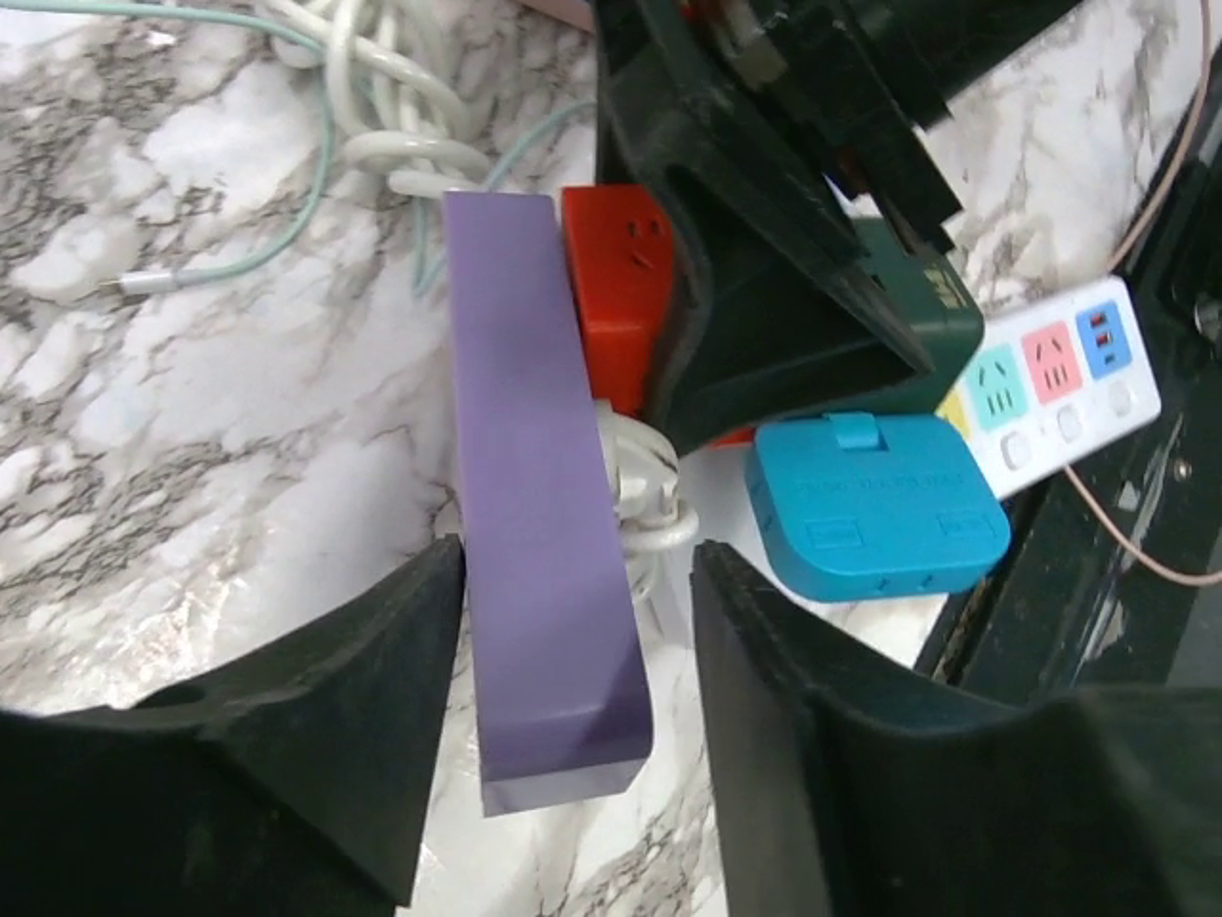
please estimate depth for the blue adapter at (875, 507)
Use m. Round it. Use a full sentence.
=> The camera sees the blue adapter at (875, 507) at a depth of 0.20 metres.
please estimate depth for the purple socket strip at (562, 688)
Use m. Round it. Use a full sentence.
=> The camera sees the purple socket strip at (562, 688) at a depth of 0.13 metres.
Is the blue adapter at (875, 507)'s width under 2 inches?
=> nope
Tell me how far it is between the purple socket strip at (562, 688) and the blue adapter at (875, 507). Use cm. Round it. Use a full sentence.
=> The blue adapter at (875, 507) lies at a distance from the purple socket strip at (562, 688) of about 11 centimetres.
